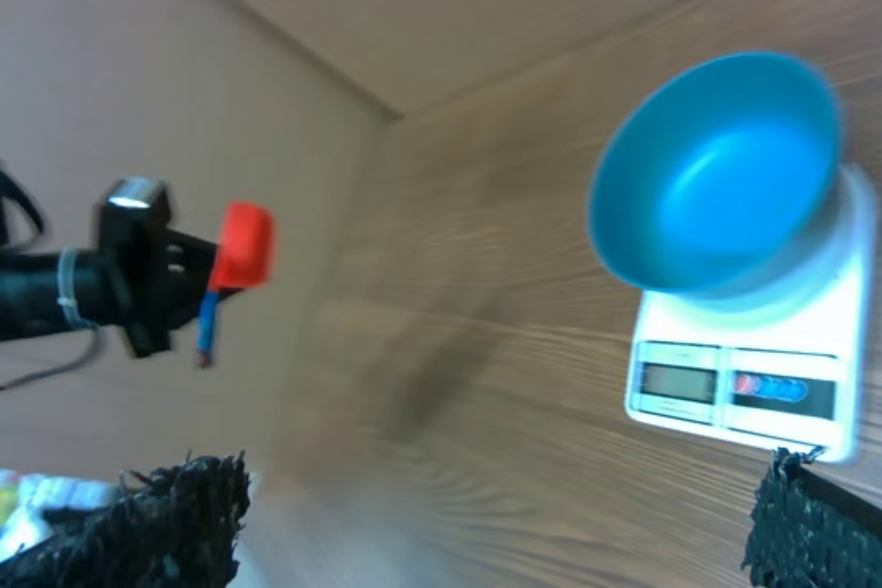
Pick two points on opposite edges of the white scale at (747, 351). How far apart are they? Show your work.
Physical span ≈ 15.0 cm
Opposite edges: (644, 293), (865, 315)
Span in the image = sqrt((865 - 644)^2 + (315 - 293)^2) = 222 px
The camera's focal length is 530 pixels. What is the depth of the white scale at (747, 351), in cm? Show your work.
Distance from the camera = focal length * physical span / span in the image = 530 * 15.0 / 222 = 35.8 cm
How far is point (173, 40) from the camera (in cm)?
79.7
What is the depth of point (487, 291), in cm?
61.9
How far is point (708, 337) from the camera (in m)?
0.375
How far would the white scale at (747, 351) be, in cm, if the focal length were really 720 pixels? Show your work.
Distance from the camera = focal length * physical span / span in the image = 720 * 15.0 / 222 = 48.6 cm
